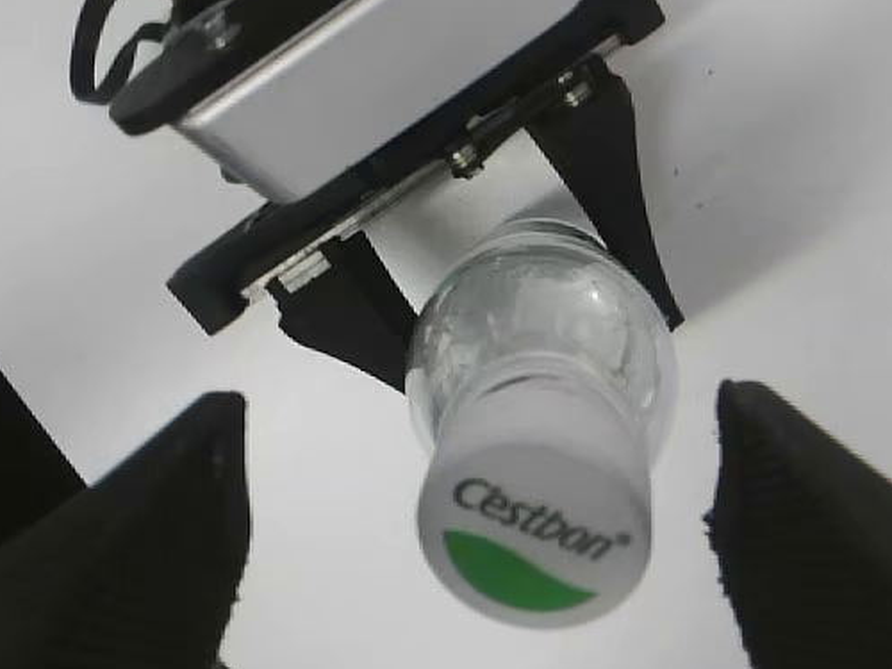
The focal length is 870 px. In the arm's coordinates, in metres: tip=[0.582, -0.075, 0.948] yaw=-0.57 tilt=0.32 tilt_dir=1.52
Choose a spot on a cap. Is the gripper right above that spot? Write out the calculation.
Cap: pixel (530, 548)
Going straight down, the gripper lands at: (482, 457)
Offset right in the image ≈ 0.007 m
Offset up in the image ≈ -0.010 m
Image right, in the arm's axes = (cos(yaw), sin(yaw)) = (cos(-0.57), sin(-0.57)) = (0.842, -0.540)
Image up, in the arm's axes = (-sin(yaw), cos(yaw)) = (0.540, 0.842)
Move = offset right * image right + offset up * image up = 0.007 * (0.842, -0.540) + (-0.010) * (0.540, 0.842) = (0.000, -0.012) m
New position = tip + move = (0.582, -0.075) + (0.000, -0.012) = (0.582, -0.087) m
Distance to move = sqrt(0.000^2 + (-0.012)^2) = 0.012 m
Lined up (within 0.02 m)? 0.012 < 0.02, so yes
